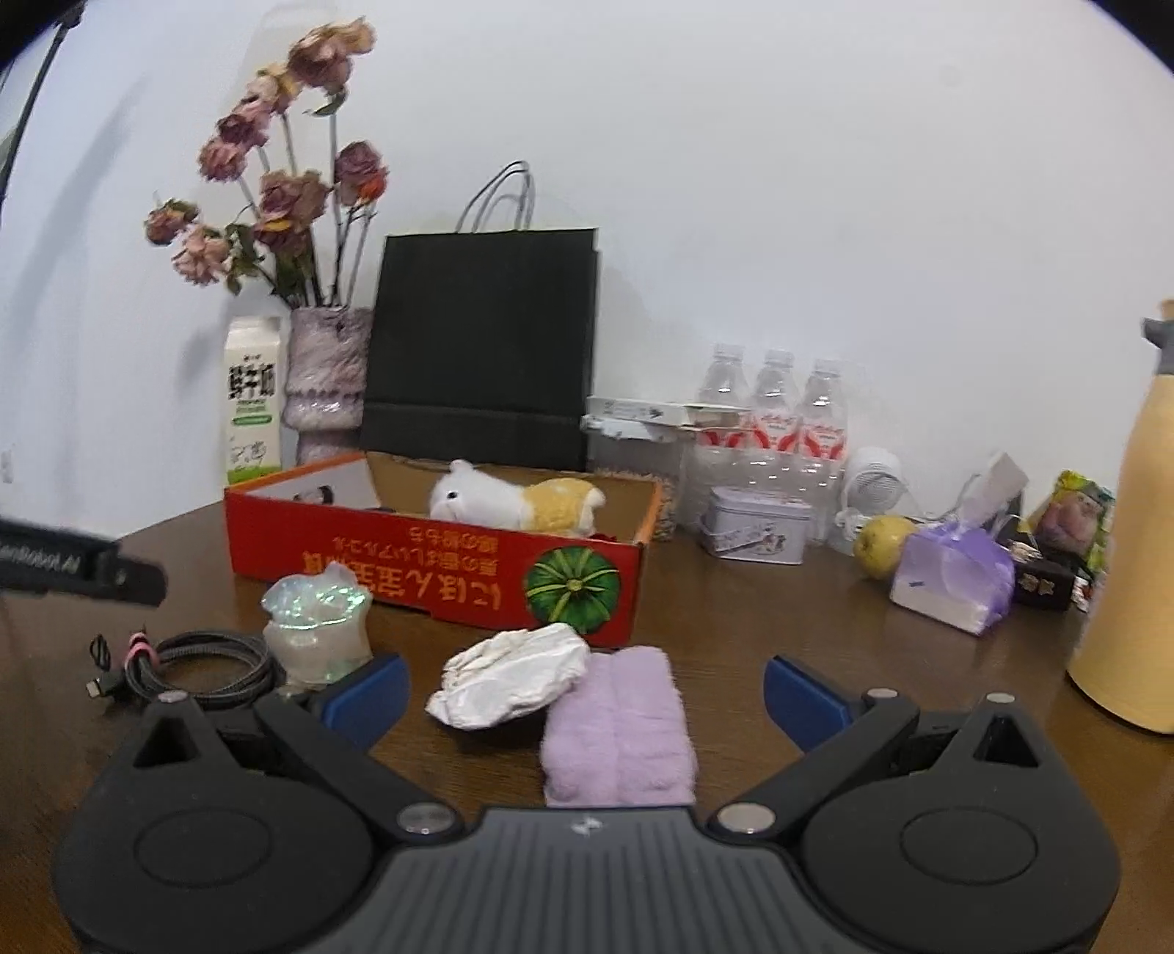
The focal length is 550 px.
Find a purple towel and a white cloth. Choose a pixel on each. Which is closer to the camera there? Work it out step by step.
Purple towel: pixel (617, 743), depth ≈ 18.0 cm
White cloth: pixel (515, 671), depth ≈ 22.8 cm
Compare the depths: 18.0 < 22.8
Answer: purple towel
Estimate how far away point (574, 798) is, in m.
0.17
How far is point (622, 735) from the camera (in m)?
0.18
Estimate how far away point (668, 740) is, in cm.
18.1
